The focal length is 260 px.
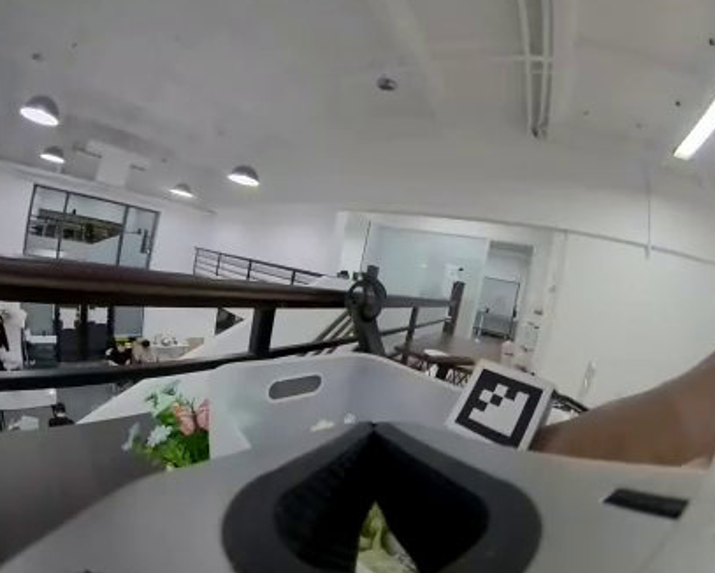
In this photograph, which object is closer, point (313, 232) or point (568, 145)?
point (568, 145)

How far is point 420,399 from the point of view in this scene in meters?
0.32

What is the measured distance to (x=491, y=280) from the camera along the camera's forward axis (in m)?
5.32

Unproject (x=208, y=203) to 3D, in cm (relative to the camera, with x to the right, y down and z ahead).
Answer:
(-369.9, -208.2, 593.5)

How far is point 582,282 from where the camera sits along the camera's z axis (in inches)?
102.14

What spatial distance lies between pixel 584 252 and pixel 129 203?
8.52 metres

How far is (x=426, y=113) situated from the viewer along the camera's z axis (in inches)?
130.51

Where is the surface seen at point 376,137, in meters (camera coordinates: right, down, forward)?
(0.304, -2.386, 3.930)

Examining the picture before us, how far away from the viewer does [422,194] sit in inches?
142.59

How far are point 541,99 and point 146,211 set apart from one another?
772.3 centimetres

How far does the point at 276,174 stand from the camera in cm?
505.0

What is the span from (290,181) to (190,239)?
3.08 metres

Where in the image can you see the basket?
(292,387)

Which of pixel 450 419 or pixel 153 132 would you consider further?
pixel 153 132

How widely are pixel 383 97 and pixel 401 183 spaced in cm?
124.3

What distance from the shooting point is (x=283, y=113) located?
3.79 meters

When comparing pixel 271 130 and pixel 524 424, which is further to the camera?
pixel 271 130

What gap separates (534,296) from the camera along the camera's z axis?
158.18 inches
